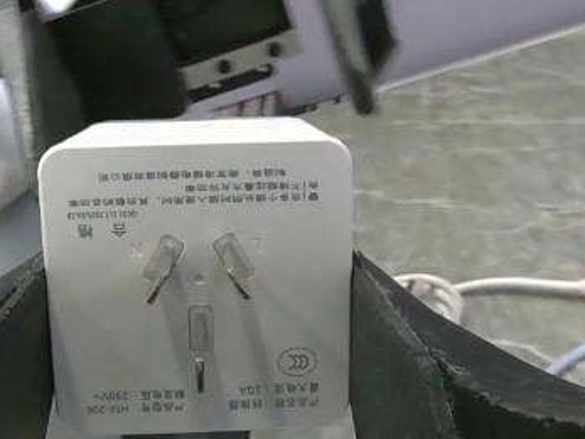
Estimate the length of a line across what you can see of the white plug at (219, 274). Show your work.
True size ≈ 5.9 cm
Edges: (48, 282), (351, 269)
Apparent size = √((351 − 48)² + (282 − 269)²) = 303 px
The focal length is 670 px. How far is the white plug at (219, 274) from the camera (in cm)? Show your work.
Depth = focal length × true size / apparent size = 670 × 5.9 / 303 = 13.0 cm
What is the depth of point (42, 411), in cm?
12.7
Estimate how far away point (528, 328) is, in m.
0.484
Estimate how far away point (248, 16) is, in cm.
25.2
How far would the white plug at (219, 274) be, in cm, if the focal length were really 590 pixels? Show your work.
Depth = focal length × true size / apparent size = 590 × 5.9 / 303 = 11.5 cm
